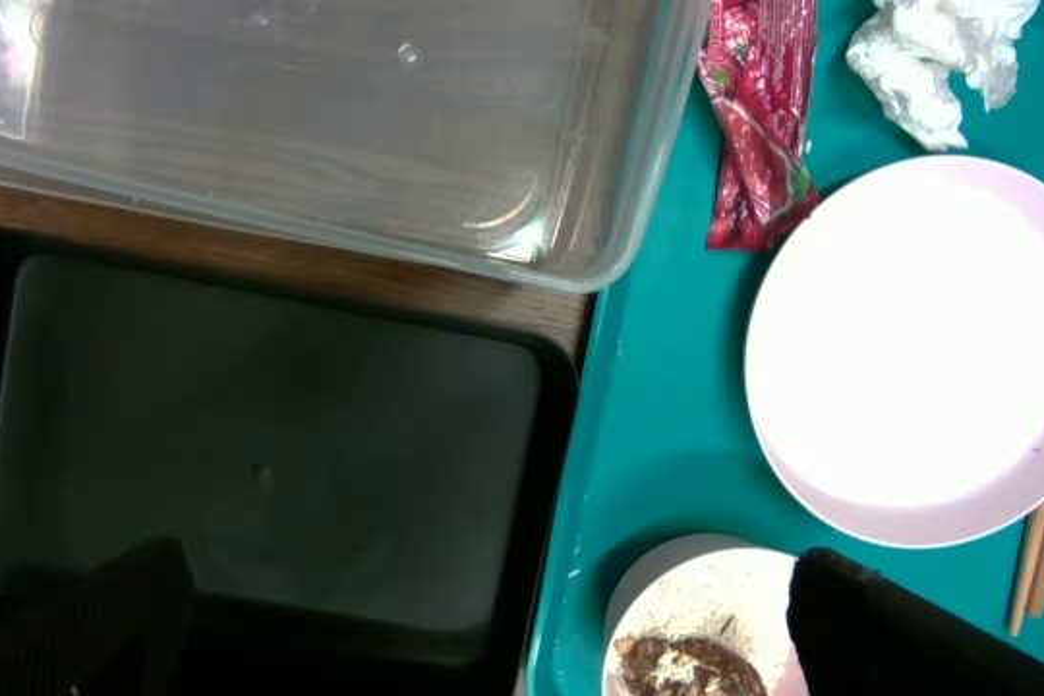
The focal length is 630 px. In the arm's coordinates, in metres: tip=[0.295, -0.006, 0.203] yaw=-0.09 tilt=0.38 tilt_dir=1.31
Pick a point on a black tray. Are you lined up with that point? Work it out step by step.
Black tray: pixel (325, 435)
Where the gripper would land: (460, 385)
Offset right in the picture ≈ -0.066 m
Offset up in the picture ≈ -0.025 m
Picture right, in the arm's axes = (cos(yaw), sin(yaw)) = (cos(-0.09), sin(-0.09)) = (0.996, -0.090)
Picture up, in the arm's axes = (-sin(yaw), cos(yaw)) = (0.090, 0.996)
Move = offset right × picture right + offset up × picture up = -0.066 × (0.996, -0.090) + (-0.025) × (0.090, 0.996) = (-0.068, -0.019) m
New position = tip + move = (0.295, -0.006) + (-0.068, -0.019) = (0.227, -0.025) m
Length of the move = √((-0.068)² + (-0.019)²) = 0.071 m
Lined up (within 0.02 m)? 0.071 ≥ 0.02, so no
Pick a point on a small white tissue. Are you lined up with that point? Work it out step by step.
Small white tissue: pixel (927, 37)
Where the gripper would land: (460, 385)
Offset right in the picture ≈ 0.199 m
Offset up in the picture ≈ 0.156 m
Picture right, in the arm's axes = (cos(yaw), sin(yaw)) = (cos(-0.09), sin(-0.09)) = (0.996, -0.090)
Picture up, in the arm's axes = (-sin(yaw), cos(yaw)) = (0.090, 0.996)
Move = offset right × picture right + offset up × picture up = 0.199 × (0.996, -0.090) + 0.156 × (0.090, 0.996) = (0.212, 0.137) m
New position = tip + move = (0.295, -0.006) + (0.212, 0.137) = (0.507, 0.131) m
Length of the move = √(0.212² + 0.137²) = 0.252 m
Lined up (within 0.02 m)? 0.252 ≥ 0.02, so no
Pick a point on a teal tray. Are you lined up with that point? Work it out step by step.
Teal tray: pixel (669, 476)
Where the gripper would land: (460, 385)
Offset right in the picture ≈ 0.105 m
Offset up in the picture ≈ -0.046 m
Picture right, in the arm's axes = (cos(yaw), sin(yaw)) = (cos(-0.09), sin(-0.09)) = (0.996, -0.090)
Picture up, in the arm's axes = (-sin(yaw), cos(yaw)) = (0.090, 0.996)
Move = offset right × picture right + offset up × picture up = 0.105 × (0.996, -0.090) + (-0.046) × (0.090, 0.996) = (0.100, -0.055) m
New position = tip + move = (0.295, -0.006) + (0.100, -0.055) = (0.395, -0.061) m
Length of the move = √(0.100² + (-0.055)²) = 0.114 m
Lined up (within 0.02 m)? 0.114 ≥ 0.02, so no
